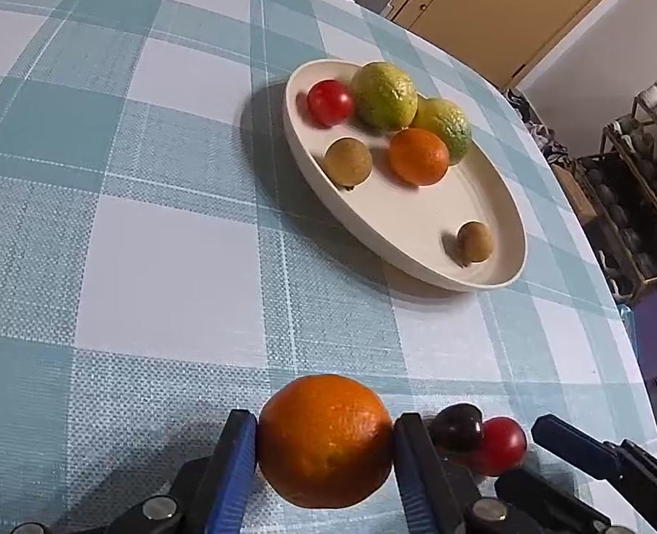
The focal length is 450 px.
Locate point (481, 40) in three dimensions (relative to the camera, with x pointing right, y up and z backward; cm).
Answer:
(96.2, 145.7, -247.8)

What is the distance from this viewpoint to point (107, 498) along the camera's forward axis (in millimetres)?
131

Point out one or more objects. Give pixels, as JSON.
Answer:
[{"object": "plate", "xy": [483, 281]}]

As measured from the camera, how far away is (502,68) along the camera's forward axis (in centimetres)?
267.8

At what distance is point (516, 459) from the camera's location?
0.189 m

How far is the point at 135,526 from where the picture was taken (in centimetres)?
6.7

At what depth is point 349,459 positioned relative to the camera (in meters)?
0.114

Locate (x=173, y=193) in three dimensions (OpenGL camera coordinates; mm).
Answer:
(-81, 40, -224)

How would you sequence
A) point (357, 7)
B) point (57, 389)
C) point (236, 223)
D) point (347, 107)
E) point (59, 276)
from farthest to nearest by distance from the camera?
point (357, 7)
point (347, 107)
point (236, 223)
point (59, 276)
point (57, 389)

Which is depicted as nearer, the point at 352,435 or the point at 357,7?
the point at 352,435

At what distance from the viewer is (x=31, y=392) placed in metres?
0.137

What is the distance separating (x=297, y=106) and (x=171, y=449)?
244 millimetres

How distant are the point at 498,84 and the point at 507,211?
113.70 inches

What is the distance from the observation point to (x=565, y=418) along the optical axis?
300mm

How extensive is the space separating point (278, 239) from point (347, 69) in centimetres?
19.2

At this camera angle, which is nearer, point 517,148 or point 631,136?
point 517,148

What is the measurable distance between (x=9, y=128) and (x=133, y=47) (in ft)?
0.407

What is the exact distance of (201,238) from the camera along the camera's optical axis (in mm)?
218
